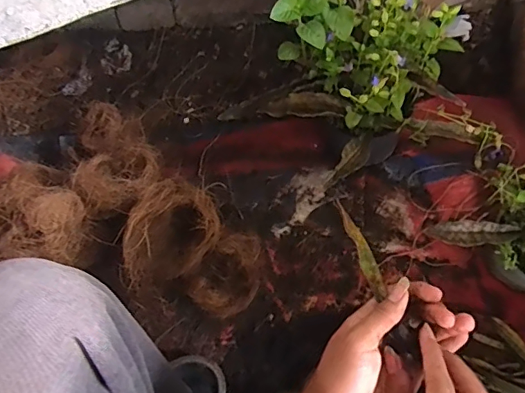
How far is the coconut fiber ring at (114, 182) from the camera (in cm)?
65.1
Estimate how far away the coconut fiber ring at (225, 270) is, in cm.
66.4
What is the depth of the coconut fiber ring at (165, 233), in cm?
60.0
